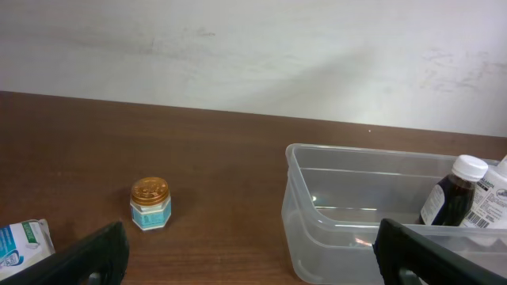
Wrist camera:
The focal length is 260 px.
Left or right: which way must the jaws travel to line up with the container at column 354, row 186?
Right.
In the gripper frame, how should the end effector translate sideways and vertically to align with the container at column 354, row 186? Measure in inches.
Right: 5.4 in; down: 5.3 in.
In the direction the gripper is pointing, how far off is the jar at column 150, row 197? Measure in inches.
Approx. 5.9 in.
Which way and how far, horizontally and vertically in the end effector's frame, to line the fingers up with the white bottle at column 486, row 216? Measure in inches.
Right: 11.7 in; down: 6.1 in.
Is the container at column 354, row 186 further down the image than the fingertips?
Nope.
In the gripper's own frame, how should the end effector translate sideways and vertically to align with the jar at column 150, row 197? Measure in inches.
Left: 4.4 in; down: 4.0 in.
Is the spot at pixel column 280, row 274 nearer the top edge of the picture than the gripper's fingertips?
Nope.
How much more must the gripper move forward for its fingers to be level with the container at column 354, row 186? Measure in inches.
Approx. 8.6 in.
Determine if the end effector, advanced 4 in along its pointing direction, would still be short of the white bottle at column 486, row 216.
Yep.
